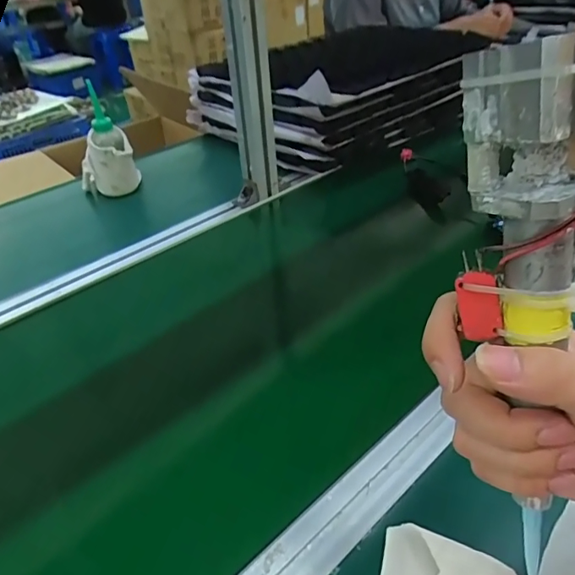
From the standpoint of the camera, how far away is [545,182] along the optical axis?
17.8cm

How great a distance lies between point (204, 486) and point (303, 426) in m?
0.180

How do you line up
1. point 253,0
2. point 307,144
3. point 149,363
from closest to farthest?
point 253,0 → point 149,363 → point 307,144

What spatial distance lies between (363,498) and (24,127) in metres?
2.332

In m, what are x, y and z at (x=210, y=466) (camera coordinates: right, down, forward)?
(-0.115, 0.268, 0.736)

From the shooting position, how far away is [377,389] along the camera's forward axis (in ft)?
2.193

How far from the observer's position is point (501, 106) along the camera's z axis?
0.170 m

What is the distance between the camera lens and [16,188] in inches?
44.74

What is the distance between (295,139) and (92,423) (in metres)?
0.539

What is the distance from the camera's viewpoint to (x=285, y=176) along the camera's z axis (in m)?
0.810

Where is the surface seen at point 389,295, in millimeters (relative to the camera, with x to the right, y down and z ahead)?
(180, 14, 866)

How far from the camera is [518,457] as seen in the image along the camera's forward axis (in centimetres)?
20.9

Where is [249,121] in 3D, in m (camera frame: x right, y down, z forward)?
(-0.056, -0.244, 0.720)

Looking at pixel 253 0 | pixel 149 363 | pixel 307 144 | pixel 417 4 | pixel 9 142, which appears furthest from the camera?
pixel 9 142

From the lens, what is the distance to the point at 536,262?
0.187 meters

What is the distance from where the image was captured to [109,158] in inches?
30.83

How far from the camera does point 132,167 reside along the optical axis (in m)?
0.815

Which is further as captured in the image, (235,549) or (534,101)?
(235,549)

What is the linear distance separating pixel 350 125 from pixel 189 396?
49.1 centimetres

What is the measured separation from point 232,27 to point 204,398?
517mm

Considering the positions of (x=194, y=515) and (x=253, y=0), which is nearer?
(x=253, y=0)

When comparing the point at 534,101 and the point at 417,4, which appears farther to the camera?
the point at 417,4

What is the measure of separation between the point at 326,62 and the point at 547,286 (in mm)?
855
